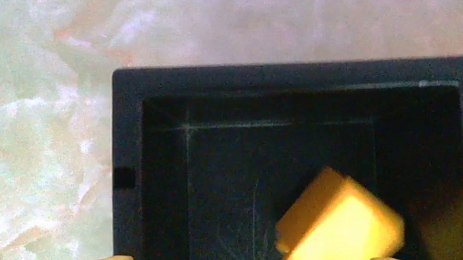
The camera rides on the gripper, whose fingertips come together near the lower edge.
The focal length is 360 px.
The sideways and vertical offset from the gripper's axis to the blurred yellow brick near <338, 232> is 3.5 centimeters to the right and 3.0 centimeters down.
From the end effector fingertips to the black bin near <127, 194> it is 4.2 centimeters.
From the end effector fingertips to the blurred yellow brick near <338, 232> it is 6.1 centimeters.
